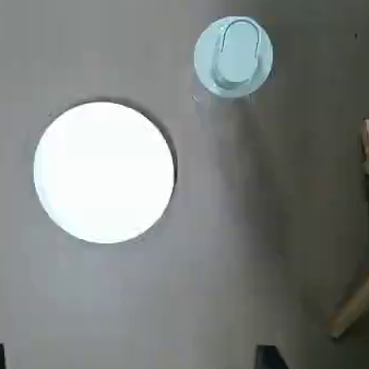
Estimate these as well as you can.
Q1. How far must the end effector travel sideways and vertically to aim directly at the pale plate at column 104, row 172 (inches)?
A1. left: 2.6, then up: 2.1

Q2. How deep is the pale plate at column 104, row 172 relative to the fingertips, in the gripper's pointing direction (inches)?
A2. 16.5

